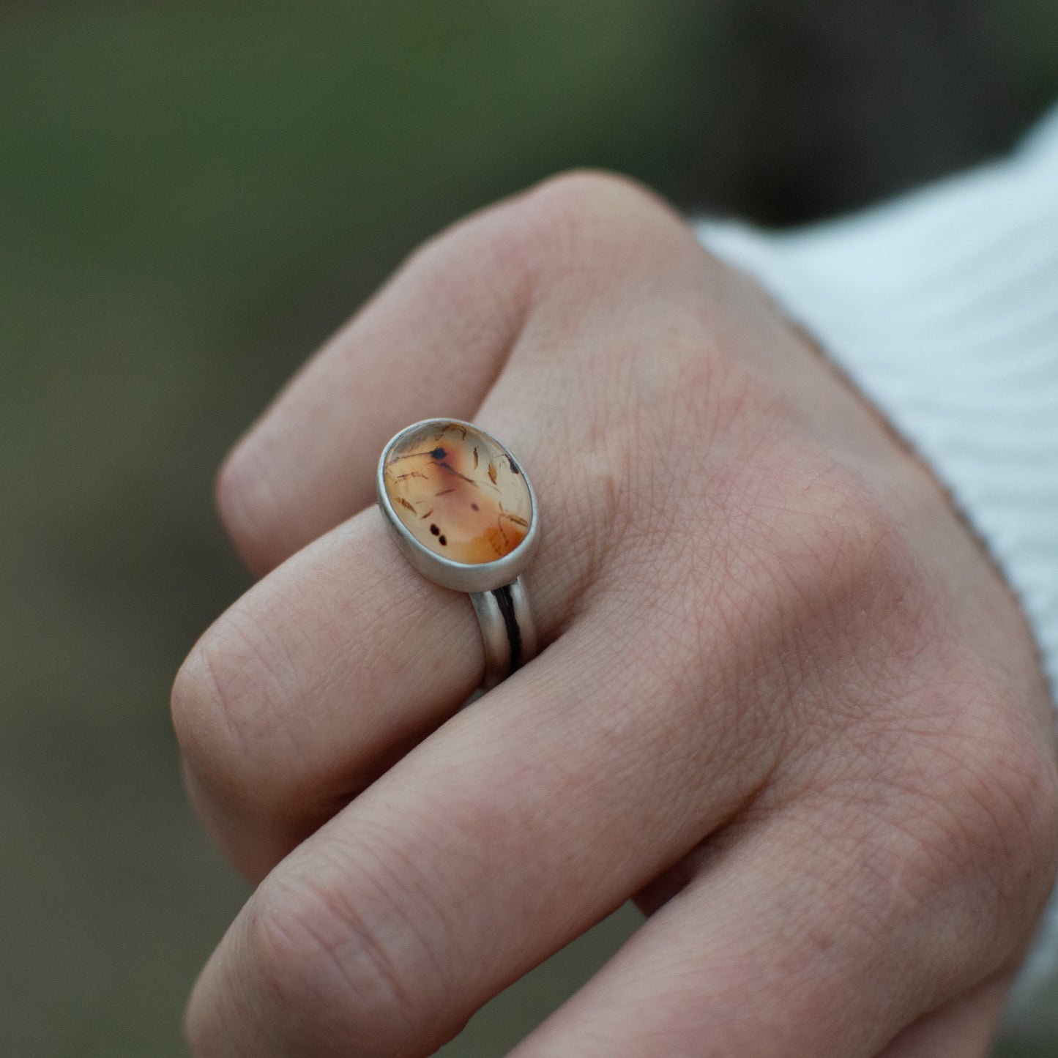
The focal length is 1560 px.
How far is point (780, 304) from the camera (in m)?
0.155
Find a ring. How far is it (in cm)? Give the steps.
Pixel: (466, 527)
Edges: (423, 421), (525, 662)
Size in pixels = √((525 - 423)² + (662 - 421)²) = 262 px
Real size ≈ 2.1 cm
Distance from the camera = focal length × real size / size in pixels = 1560 × 2.1 / 262 = 12.5 cm
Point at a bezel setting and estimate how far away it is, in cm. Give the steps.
Pixel: (439, 562)
Edges: (392, 437), (503, 585)
Size in pixels = √((503 - 392)² + (585 - 437)²) = 185 px
Real size ≈ 1.5 cm
Distance from the camera = focal length × real size / size in pixels = 1560 × 1.5 / 185 = 12.6 cm
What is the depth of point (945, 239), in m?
0.168
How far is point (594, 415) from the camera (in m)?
0.135
